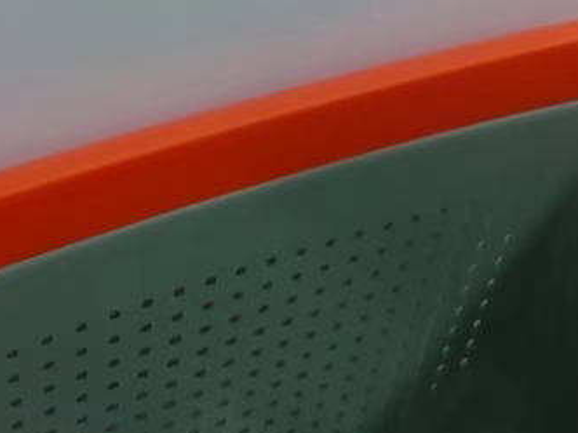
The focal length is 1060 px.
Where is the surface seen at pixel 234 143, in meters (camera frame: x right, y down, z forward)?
(-0.014, -0.019, 0.269)

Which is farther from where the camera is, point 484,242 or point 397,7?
point 484,242

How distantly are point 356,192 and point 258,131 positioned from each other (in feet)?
0.144

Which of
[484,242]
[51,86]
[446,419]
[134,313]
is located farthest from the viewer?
[446,419]

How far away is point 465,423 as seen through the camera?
422 millimetres

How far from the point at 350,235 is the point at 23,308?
102 millimetres

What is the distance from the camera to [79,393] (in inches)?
11.56

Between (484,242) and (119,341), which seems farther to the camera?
(484,242)

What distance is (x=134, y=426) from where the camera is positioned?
1.050 feet

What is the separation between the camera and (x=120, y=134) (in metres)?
0.259

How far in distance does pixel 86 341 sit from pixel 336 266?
0.082 meters

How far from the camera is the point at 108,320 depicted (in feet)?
0.921

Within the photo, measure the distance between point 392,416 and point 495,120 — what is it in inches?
5.27

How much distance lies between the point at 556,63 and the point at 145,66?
125 mm

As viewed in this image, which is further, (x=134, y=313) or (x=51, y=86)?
(x=134, y=313)

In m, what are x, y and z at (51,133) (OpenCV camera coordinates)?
(-0.057, -0.020, 0.254)

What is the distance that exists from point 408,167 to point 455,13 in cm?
4.5

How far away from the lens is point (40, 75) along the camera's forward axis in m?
0.243

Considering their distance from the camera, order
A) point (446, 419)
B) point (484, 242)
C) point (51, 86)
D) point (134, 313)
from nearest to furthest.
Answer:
point (51, 86), point (134, 313), point (484, 242), point (446, 419)

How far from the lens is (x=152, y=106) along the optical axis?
0.876ft

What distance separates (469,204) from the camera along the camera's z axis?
0.334 meters

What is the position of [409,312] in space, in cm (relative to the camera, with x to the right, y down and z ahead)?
(4.0, 3.2, 35.9)

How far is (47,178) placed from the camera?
243mm
